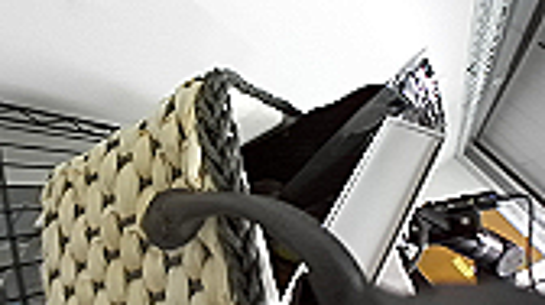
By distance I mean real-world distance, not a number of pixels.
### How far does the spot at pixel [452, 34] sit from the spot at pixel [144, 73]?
The 3D distance between the spot at pixel [144, 73] and the spot at pixel [452, 34] comes to 1.024 metres.

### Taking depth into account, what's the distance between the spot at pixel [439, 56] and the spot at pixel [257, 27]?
The actual distance between the spot at pixel [439, 56] and the spot at pixel [257, 27] is close to 0.860 metres.

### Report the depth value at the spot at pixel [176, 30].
The camera depth at the spot at pixel [176, 30] is 0.463 metres.

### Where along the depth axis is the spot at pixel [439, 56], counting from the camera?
The spot at pixel [439, 56] sits 1.082 metres from the camera.

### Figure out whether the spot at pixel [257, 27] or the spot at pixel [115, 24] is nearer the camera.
Of the spot at pixel [257, 27] and the spot at pixel [115, 24], the one nearer the lens is the spot at pixel [115, 24].

